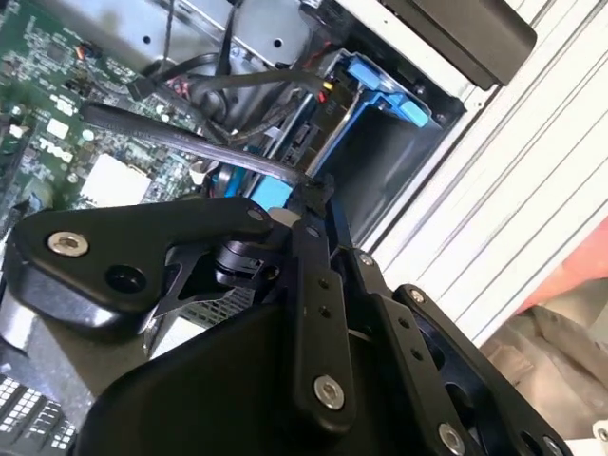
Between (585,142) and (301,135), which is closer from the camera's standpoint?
(301,135)

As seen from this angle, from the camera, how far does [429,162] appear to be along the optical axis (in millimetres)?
195

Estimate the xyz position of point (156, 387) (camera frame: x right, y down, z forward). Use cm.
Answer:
(-2.3, 2.5, 5.9)

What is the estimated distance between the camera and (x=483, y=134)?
0.363 meters

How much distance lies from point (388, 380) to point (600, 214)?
45.5 cm

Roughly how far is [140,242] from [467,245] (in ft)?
1.279

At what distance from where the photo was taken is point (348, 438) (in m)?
0.064

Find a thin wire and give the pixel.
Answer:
(191,138)

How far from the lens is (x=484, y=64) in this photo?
0.176 metres

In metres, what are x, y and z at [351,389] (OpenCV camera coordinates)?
(0.009, 0.029, 0.067)

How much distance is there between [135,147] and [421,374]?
1.015 feet

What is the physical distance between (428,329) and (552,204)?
0.374 metres

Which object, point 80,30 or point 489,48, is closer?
point 489,48

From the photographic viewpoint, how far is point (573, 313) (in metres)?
0.677

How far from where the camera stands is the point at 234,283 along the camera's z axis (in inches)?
4.15

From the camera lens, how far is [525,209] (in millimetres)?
395

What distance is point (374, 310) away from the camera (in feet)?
0.309

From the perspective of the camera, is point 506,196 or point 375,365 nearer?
point 375,365
